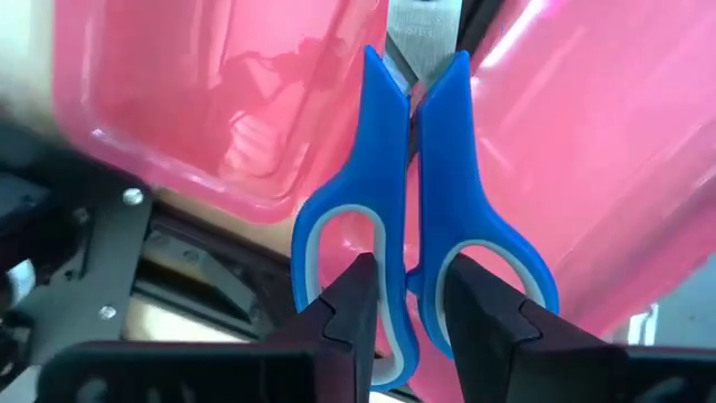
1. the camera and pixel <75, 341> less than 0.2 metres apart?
No.
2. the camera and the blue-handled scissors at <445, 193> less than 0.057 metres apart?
No.
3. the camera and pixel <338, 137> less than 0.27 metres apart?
Yes.
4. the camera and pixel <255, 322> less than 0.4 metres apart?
Yes.
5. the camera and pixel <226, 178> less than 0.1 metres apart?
No.
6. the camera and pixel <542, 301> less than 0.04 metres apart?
No.
